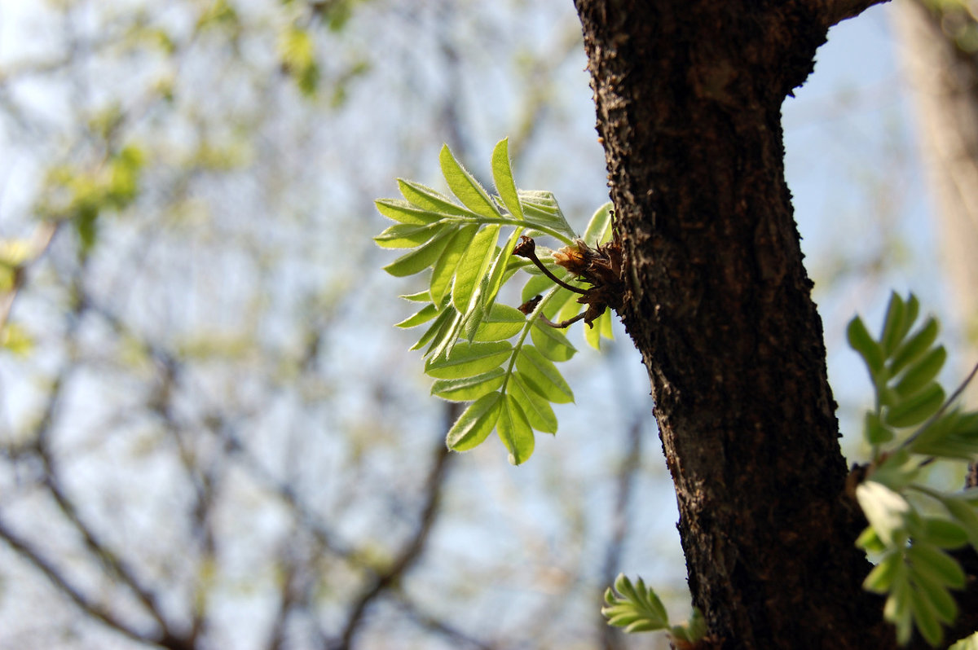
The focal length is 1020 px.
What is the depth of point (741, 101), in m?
0.242
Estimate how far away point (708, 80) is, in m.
0.239
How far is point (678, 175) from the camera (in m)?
0.242
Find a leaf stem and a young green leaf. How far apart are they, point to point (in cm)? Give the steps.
Leaf stem: pixel (532, 256), depth ≈ 27.8 cm
Young green leaf: pixel (469, 360), depth ≈ 29.6 cm
Gap in the image plane ≈ 3.4 cm
Depth gap = 29.6 - 27.8 = 1.8 cm
Distance = √(gap in the image plane² + depth gap²) = √(3.4² + 1.8²) = 3.8 cm
